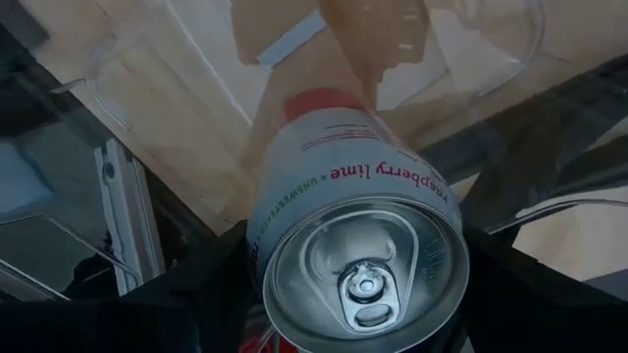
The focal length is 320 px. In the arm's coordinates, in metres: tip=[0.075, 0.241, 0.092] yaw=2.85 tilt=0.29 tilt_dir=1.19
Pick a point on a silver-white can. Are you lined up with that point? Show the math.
Silver-white can: pixel (353, 235)
Where the gripper would land: (348, 231)
Offset right in the image: about -0.001 m
Offset up in the image: about 0.021 m
Image right, in the arm's axes = (cos(yaw), sin(yaw)) = (cos(2.85), sin(2.85)) = (-0.958, 0.287)
Image up, in the arm's axes = (-sin(yaw), cos(yaw)) = (-0.287, -0.958)
Move = offset right * image right + offset up * image up = -0.001 * (-0.958, 0.287) + 0.021 * (-0.287, -0.958) = (-0.005, -0.020) m
Target = tip + move = (0.075, 0.241) + (-0.005, -0.020) = (0.070, 0.221) m
Distance to move = sqrt((-0.005)^2 + (-0.020)^2) = 0.021 m
Lined up (within 0.02 m)? 0.021 >= 0.02, so no
